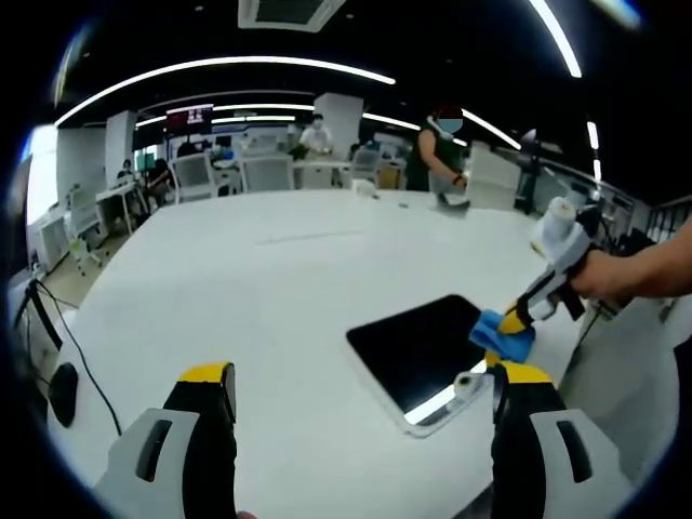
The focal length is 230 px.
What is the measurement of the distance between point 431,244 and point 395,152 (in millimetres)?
5451

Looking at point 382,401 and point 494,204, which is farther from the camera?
point 494,204

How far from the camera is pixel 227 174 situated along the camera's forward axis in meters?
2.18

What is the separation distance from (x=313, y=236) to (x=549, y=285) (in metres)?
0.52

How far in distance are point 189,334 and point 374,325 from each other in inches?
10.13

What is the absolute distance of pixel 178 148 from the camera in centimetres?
148.7

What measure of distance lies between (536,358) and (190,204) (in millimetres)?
1245

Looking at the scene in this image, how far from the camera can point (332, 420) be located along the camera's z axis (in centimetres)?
18.1

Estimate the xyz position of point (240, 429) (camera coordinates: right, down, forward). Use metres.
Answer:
(-0.111, 0.154, 0.151)

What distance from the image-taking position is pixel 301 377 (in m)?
0.22

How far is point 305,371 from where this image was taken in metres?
0.23

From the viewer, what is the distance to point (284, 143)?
4891mm

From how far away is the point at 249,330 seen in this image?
0.27m

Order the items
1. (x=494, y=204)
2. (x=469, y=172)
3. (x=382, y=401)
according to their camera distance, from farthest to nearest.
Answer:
(x=494, y=204) → (x=469, y=172) → (x=382, y=401)

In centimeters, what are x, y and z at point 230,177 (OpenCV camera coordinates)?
(-141.6, -95.1, 211.5)

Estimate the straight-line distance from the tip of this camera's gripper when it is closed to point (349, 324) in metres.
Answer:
0.18

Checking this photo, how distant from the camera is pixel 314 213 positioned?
0.76 m

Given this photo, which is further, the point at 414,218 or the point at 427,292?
the point at 414,218

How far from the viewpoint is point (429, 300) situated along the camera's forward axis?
0.38 m

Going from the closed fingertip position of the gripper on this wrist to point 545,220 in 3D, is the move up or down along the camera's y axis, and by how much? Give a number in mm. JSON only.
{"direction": "up", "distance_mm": 102}

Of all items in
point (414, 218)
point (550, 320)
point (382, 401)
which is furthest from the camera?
point (414, 218)

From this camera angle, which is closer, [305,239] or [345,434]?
[345,434]

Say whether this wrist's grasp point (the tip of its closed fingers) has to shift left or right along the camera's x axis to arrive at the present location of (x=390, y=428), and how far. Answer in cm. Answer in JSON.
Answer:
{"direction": "right", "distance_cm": 3.2}

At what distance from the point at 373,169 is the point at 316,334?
3.21 m

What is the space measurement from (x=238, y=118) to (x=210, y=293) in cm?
593.0

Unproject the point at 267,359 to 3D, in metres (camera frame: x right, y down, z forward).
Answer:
(-0.106, 0.110, 0.235)

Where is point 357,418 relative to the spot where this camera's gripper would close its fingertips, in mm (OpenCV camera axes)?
(0, 97, 60)
